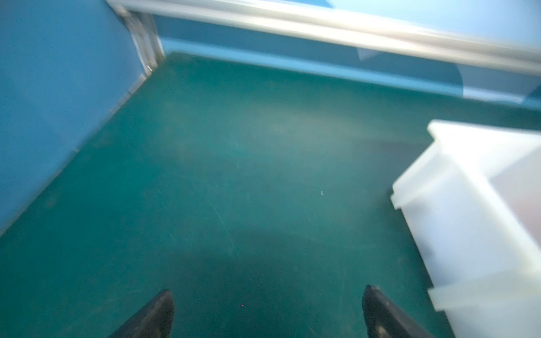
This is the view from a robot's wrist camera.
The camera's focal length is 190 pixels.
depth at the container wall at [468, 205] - 5.2 in
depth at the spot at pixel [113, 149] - 8.3 in
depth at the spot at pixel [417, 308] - 5.9 in
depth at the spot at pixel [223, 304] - 5.5 in
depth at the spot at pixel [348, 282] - 6.2 in
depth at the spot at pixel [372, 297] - 3.2 in
